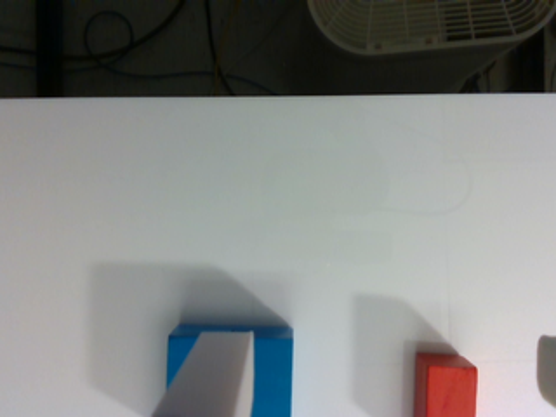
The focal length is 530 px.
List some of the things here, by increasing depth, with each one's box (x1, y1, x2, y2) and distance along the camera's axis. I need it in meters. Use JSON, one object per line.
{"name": "blue block", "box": [167, 325, 294, 417], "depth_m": 0.296}
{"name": "red wooden block", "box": [414, 353, 478, 417], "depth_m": 0.298}
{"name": "black cable", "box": [0, 0, 186, 61], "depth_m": 1.244}

